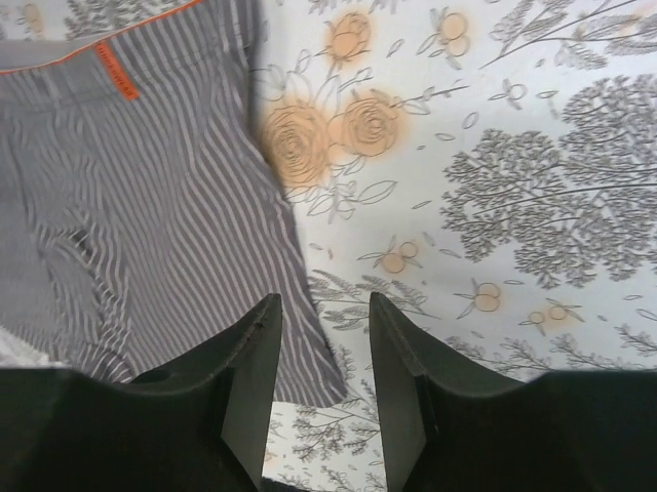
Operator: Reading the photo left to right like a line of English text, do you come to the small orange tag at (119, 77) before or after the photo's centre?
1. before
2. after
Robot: 1. before
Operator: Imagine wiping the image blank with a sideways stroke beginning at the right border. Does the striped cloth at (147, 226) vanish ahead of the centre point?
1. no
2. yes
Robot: 1. no
